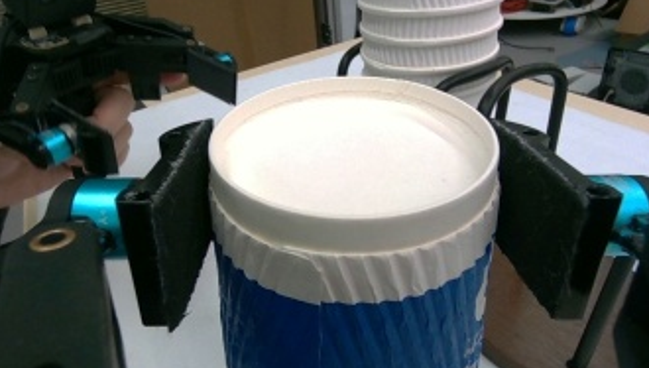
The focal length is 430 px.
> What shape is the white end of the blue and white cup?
The white end of the cup is round.
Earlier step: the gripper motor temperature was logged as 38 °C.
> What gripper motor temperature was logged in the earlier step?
The logged motor temperature was 38 °C.
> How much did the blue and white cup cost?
Can't tell from the photo.
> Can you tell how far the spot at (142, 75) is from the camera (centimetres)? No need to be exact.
around 26 cm
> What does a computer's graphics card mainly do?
It processes and produces the images shown on the screen.
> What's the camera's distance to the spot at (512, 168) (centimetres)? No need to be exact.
around 9 cm
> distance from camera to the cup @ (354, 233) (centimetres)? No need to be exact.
around 7 cm
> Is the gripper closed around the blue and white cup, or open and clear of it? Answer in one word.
Closed
